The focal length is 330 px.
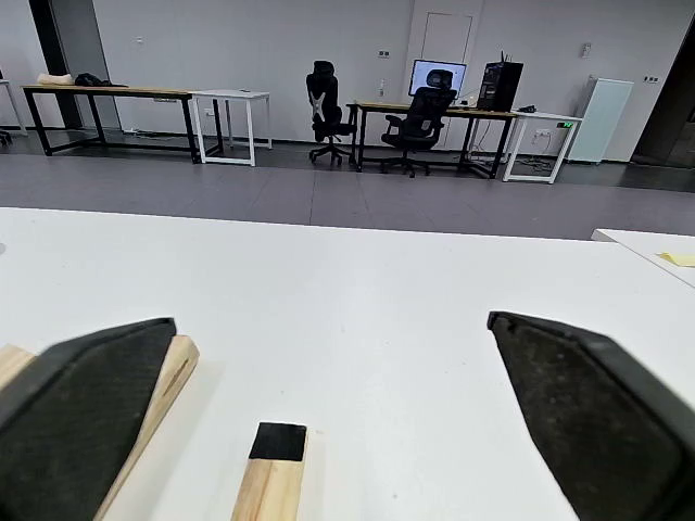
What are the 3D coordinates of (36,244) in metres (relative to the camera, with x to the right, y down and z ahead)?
(-0.307, -0.043, 0.328)

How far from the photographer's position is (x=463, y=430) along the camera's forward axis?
18.3 centimetres

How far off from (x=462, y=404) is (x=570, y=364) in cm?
14.4

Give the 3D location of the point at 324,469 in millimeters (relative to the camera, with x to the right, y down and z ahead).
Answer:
(-9, 88, 160)

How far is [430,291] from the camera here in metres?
0.30

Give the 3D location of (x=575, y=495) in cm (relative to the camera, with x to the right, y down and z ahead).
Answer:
(4.6, 4.1, 6.5)

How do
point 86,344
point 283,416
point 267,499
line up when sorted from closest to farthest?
point 86,344 → point 267,499 → point 283,416

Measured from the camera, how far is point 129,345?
76 millimetres

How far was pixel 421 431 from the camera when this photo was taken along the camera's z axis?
7.13 inches

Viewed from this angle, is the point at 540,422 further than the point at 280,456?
No

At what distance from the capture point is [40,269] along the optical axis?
0.29 meters

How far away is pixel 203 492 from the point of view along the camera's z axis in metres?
0.15

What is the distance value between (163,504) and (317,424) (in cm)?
7.6

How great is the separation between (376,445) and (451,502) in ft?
0.14

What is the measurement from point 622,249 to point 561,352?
46.2cm

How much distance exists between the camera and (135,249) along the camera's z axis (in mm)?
330

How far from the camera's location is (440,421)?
0.614 feet

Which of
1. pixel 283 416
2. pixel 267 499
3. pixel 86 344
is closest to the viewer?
pixel 86 344

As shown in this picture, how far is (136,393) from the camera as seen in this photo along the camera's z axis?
7.9cm

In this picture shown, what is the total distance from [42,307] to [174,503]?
0.684 feet

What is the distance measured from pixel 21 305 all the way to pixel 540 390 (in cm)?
34.5

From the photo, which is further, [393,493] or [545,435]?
[393,493]
